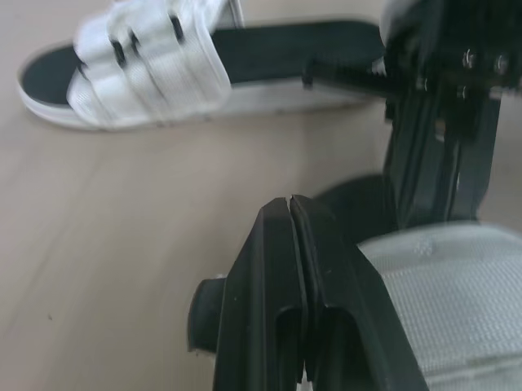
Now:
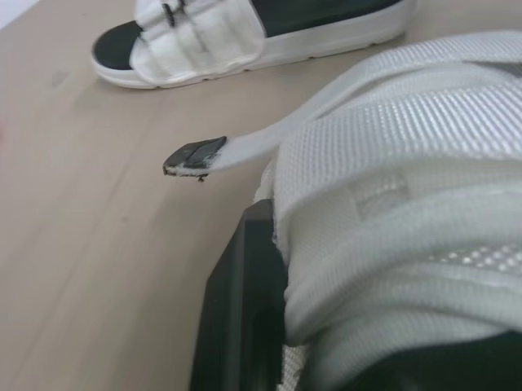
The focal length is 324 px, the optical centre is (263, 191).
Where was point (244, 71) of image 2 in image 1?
[205, 120]
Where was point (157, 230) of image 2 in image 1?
[90, 336]
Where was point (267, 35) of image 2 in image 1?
[232, 84]
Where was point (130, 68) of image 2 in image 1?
[68, 105]
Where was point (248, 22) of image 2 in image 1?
[213, 70]
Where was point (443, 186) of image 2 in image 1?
out of view
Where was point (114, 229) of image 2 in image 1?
[32, 330]
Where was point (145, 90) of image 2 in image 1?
[85, 131]
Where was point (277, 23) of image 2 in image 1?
[244, 71]
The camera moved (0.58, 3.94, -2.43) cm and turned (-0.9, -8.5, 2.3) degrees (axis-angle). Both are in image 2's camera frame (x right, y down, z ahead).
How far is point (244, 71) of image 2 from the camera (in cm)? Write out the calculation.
In image 1: (205, 120)
Lens distortion: small
Without the rotation = (205, 120) rotated by (0.9, 8.5, -2.3) degrees = (251, 117)
Shift in y = 117 - 71 = 46 px
Pixels from centre = 117 - 191 = -74 px
Depth = (focal length · move down - pixels from centre · move ahead) / shift = (324 · 3.94 - (-74) · (-2.43)) / 46 = (1276.56 - 179.82) / 46 = 1096.74 / 46 = 23.8 cm
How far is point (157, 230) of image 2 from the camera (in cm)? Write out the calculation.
In image 1: (90, 336)
Lens distortion: small
Without the rotation = (90, 336) rotated by (0.9, 8.5, -2.3) degrees = (154, 327)
Shift in y = 327 - 230 = 97 px
Pixels from centre = 327 - 191 = 136 px
Depth = (focal length · move down - pixels from centre · move ahead) / shift = (324 · 3.94 - 136 · (-2.43)) / 97 = (1276.56 - (-330.48)) / 97 = 1607.04 / 97 = 16.6 cm
